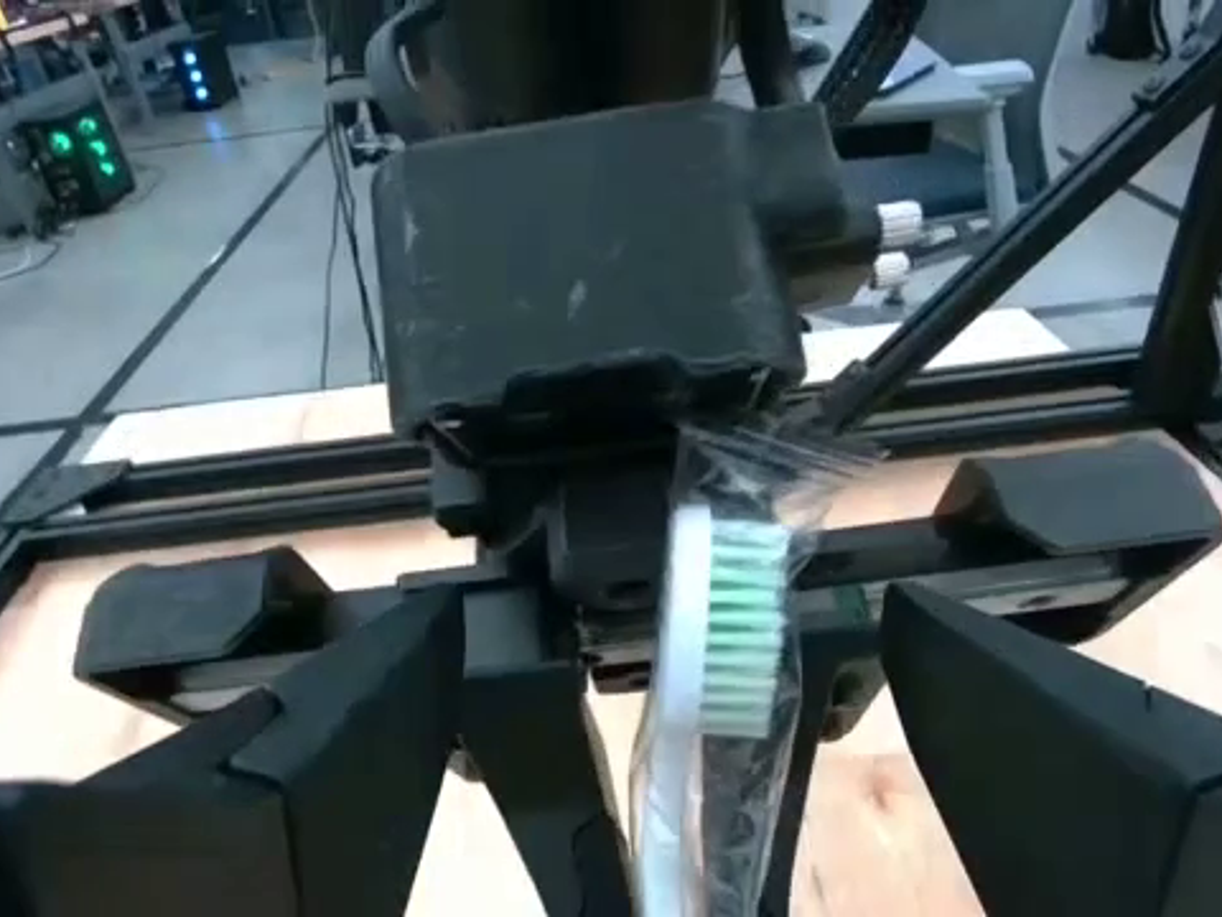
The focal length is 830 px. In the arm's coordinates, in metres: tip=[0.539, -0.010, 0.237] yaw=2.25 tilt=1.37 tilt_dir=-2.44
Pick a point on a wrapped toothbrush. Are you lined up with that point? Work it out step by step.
Wrapped toothbrush: pixel (721, 668)
Where the gripper would land if lowered vertically: (671, 610)
Offset right in the picture ≈ 0.006 m
Offset up in the picture ≈ -0.006 m
Picture right, in the arm's axes = (cos(yaw), sin(yaw)) = (cos(2.25), sin(2.25)) = (-0.628, 0.778)
Picture up, in the arm's axes = (-sin(yaw), cos(yaw)) = (-0.778, -0.628)
Move = offset right · picture right + offset up · picture up = 0.006 · (-0.628, 0.778) + (-0.006) · (-0.778, -0.628) = (0.001, 0.008) m
New position = tip + move = (0.539, -0.010) + (0.001, 0.008) = (0.540, -0.002) m
Distance to move = √(0.001² + 0.008²) = 0.008 m
Lined up (within 0.02 m)? 0.008 < 0.02, so yes
